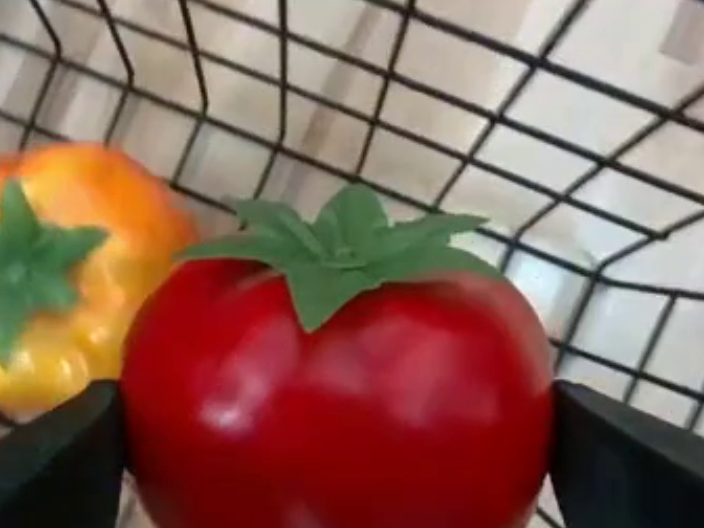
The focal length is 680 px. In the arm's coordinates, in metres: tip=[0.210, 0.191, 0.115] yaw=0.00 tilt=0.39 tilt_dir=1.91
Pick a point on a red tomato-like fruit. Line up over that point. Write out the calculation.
Red tomato-like fruit: pixel (338, 365)
Going straight down, the gripper lands at: (338, 409)
Error right in the image ~ 0.001 m
Error up in the image ~ 0.009 m
Image right, in the arm's axes = (cos(yaw), sin(yaw)) = (cos(0.00), sin(0.00)) = (1.000, 0.000)
Image up, in the arm's axes = (-sin(yaw), cos(yaw)) = (0.000, 1.000)
Move = error right * image right + error up * image up = 0.001 * (1.000, 0.000) + 0.009 * (0.000, 1.000) = (0.001, 0.009) m
Target = tip + move = (0.210, 0.191) + (0.001, 0.009) = (0.211, 0.200) m
Distance to move = sqrt(0.001**2 + 0.009**2) = 0.009 m
Already lined up (within 0.02 m)? 0.009 < 0.02, so yes
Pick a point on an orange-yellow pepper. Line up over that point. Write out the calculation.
Orange-yellow pepper: pixel (63, 233)
Going straight down, the gripper lands at: (338, 409)
Error right in the image ~ -0.072 m
Error up in the image ~ 0.035 m
Image right, in the arm's axes = (cos(yaw), sin(yaw)) = (cos(0.00), sin(0.00)) = (1.000, 0.000)
Image up, in the arm's axes = (-sin(yaw), cos(yaw)) = (0.000, 1.000)
Move = error right * image right + error up * image up = -0.072 * (1.000, 0.000) + 0.035 * (0.000, 1.000) = (-0.072, 0.035) m
Target = tip + move = (0.210, 0.191) + (-0.072, 0.035) = (0.138, 0.226) m
Distance to move = sqrt((-0.072)**2 + 0.035**2) = 0.080 m
Already lined up (within 0.02 m)? 0.080 >= 0.02, so no
